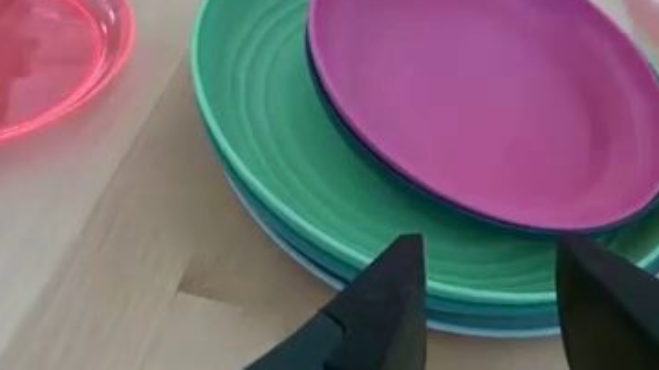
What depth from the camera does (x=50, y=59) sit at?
31.8cm

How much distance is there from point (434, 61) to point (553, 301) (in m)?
0.142

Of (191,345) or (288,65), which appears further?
(288,65)

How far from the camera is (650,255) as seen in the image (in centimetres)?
22.3

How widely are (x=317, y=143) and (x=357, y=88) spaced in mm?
32

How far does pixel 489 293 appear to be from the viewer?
8.11 inches

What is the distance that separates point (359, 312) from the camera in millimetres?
74

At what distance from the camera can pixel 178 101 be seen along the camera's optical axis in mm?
315

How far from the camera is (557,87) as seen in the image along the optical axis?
11.78 inches

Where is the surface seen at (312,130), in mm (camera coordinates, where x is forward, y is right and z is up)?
(267, -7, 24)

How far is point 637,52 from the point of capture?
0.291m

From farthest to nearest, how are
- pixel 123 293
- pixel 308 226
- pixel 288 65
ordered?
pixel 288 65 → pixel 123 293 → pixel 308 226

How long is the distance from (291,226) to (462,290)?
0.065 metres

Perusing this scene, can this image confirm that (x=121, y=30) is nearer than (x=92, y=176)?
No

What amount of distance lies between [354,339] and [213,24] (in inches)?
9.04

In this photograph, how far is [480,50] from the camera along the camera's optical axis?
30.6cm

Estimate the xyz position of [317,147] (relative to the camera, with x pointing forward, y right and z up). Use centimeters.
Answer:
(26.2, -0.4, 1.6)
